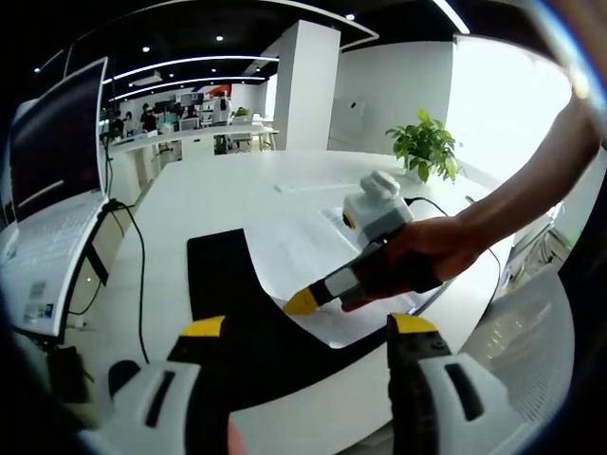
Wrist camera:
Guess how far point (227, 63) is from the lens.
Roughly 439.0 centimeters from the viewpoint.
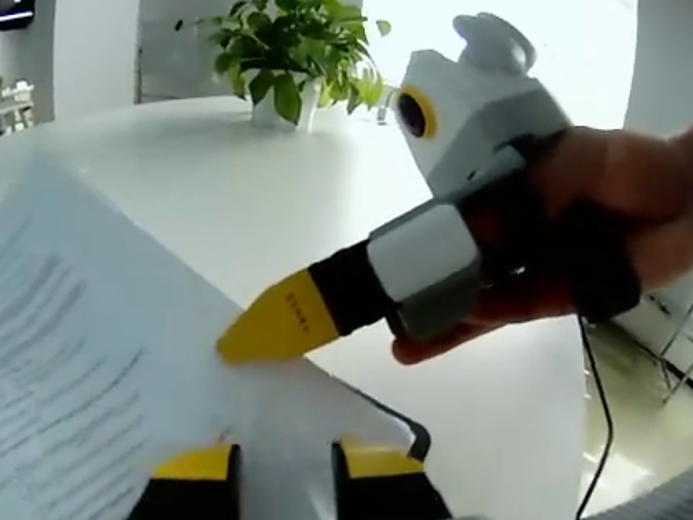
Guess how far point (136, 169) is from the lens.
Roughly 36.8 centimeters from the viewpoint.
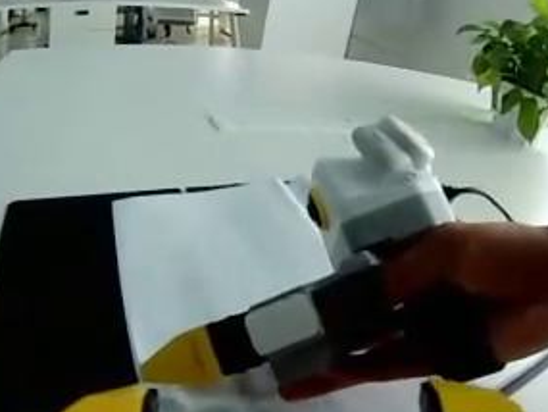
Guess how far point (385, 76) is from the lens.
Roughly 113.6 centimeters from the viewpoint.
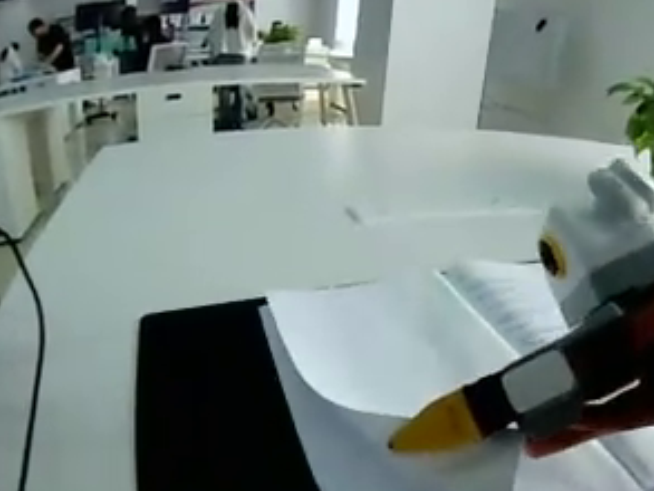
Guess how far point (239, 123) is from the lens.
Roughly 443.8 centimeters from the viewpoint.
